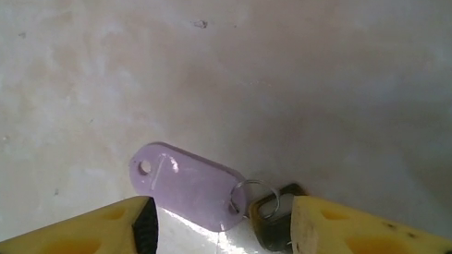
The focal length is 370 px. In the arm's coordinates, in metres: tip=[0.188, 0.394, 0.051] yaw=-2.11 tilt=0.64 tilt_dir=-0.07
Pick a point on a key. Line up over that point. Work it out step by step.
Key: at (189, 186)
Where the gripper would land: (258, 185)
Gap right in the picture ≈ -0.027 m
Gap up in the picture ≈ -0.001 m
Picture right, in the arm's axes = (cos(yaw), sin(yaw)) = (cos(-2.11), sin(-2.11)) = (-0.513, -0.858)
Picture up, in the arm's axes = (-sin(yaw), cos(yaw)) = (0.858, -0.513)
Move = gap right · picture right + gap up · picture up = -0.027 · (-0.513, -0.858) + (-0.001) · (0.858, -0.513) = (0.013, 0.024) m
New position = tip + move = (0.188, 0.394) + (0.013, 0.024) = (0.201, 0.418) m
Distance to move = √(0.013² + 0.024²) = 0.027 m
Already lined up (within 0.02 m)? 0.027 ≥ 0.02, so no
